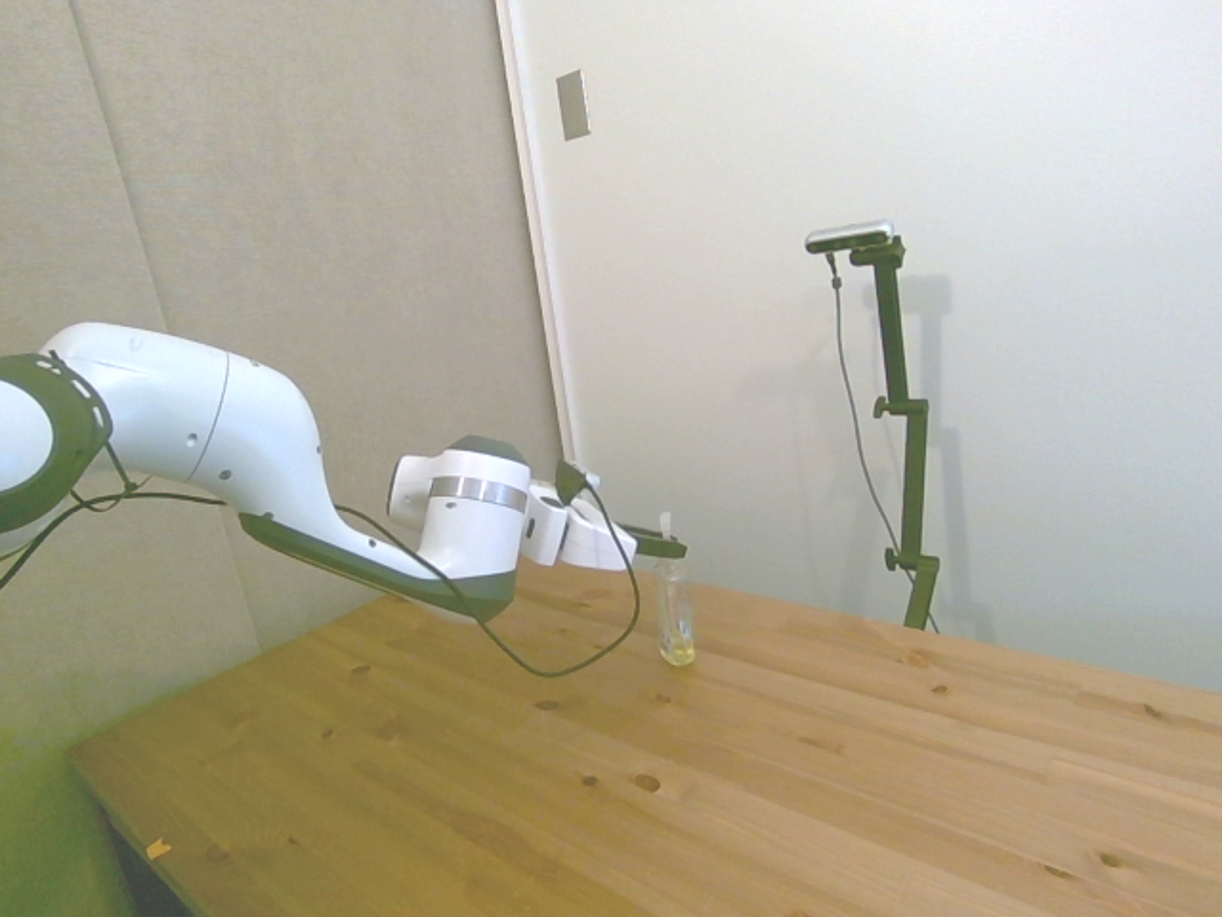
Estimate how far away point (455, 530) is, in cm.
70.6
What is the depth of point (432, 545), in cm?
71.1
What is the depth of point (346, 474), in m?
0.594
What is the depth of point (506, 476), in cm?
72.9
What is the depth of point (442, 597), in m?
0.679
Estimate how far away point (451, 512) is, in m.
0.712
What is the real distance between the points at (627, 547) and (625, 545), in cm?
0.3
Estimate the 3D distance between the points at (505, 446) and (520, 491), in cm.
4.9
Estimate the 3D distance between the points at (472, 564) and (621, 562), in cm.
17.4
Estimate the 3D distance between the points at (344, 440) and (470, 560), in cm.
17.2
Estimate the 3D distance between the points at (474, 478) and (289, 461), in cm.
19.5
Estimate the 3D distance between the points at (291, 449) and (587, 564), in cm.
34.1
